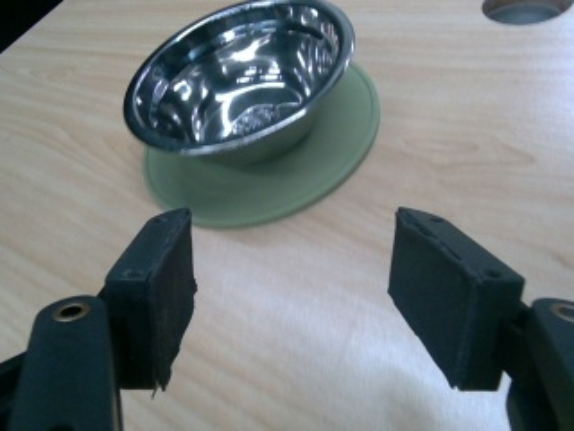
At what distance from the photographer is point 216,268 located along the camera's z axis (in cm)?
20.4

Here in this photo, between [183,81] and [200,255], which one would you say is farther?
[183,81]

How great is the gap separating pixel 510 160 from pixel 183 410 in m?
0.193

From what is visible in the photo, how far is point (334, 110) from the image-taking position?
244mm

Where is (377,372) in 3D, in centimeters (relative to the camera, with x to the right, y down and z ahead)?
(3.6, 6.3, 15.7)

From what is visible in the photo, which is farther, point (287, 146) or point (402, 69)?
point (402, 69)

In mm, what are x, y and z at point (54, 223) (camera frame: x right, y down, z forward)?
(-160, 6, 256)

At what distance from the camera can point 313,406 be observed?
0.156 m

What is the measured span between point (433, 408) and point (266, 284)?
8.7cm

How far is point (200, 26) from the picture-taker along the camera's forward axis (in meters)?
0.263

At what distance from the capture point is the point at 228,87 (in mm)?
271

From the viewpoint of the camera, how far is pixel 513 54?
0.783ft

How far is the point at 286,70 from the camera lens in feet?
0.868

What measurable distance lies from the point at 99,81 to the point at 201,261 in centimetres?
24.6

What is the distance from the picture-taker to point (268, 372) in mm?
167

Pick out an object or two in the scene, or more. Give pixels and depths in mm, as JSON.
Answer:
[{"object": "steel bowl", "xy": [239, 76], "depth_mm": 271}]

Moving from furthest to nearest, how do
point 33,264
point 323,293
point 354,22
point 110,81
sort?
point 110,81 → point 354,22 → point 33,264 → point 323,293

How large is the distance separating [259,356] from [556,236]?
137 mm
